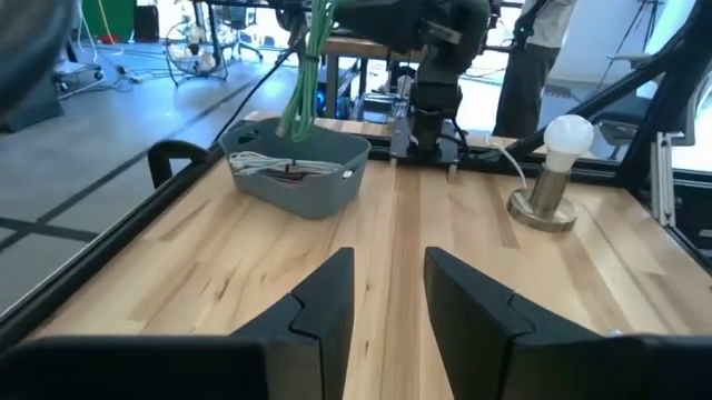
Seen from the camera, of the point at (369, 346) and the point at (433, 179) the further one is the point at (433, 179).
Seen from the camera, of the point at (49, 170) and the point at (134, 88) the further one is the point at (134, 88).
Seen from the camera, of the point at (32, 318) and the point at (126, 222) the further one is the point at (126, 222).
The distance between the lens and the point at (453, 178) is 0.630 m.
